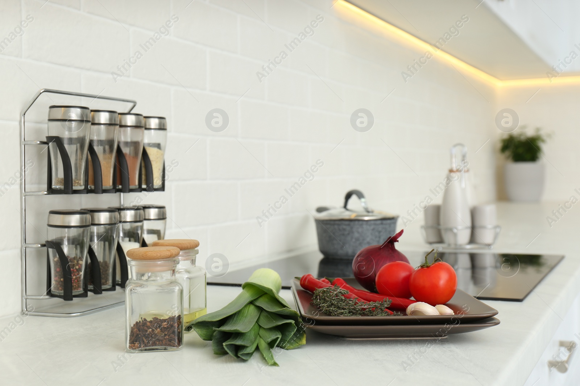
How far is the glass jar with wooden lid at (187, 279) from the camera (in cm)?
75.0
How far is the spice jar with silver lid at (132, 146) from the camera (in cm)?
93.5
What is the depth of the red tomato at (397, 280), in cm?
80.2
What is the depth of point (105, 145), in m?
0.878
